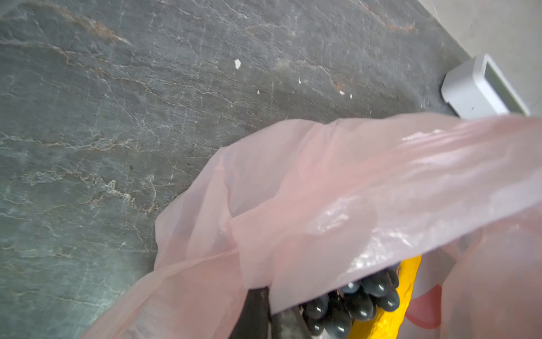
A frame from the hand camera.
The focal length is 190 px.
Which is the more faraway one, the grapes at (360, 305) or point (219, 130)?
point (219, 130)
